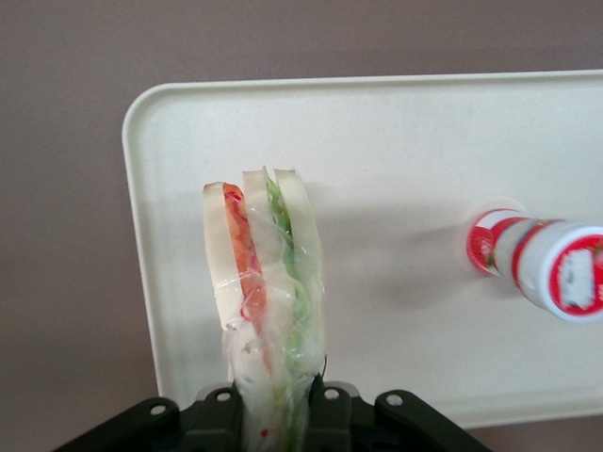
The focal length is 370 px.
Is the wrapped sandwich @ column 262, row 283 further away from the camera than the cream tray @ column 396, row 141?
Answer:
no
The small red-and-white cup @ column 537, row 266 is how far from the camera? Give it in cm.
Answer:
Estimated at 19.1 cm.
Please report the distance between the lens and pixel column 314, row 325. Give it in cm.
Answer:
It's roughly 12.8 cm from the lens.
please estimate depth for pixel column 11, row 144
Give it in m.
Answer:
Estimated at 0.234 m.
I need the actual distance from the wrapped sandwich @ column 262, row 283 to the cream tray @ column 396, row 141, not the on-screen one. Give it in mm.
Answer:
Looks like 163 mm.
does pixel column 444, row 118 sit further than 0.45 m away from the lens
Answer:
no
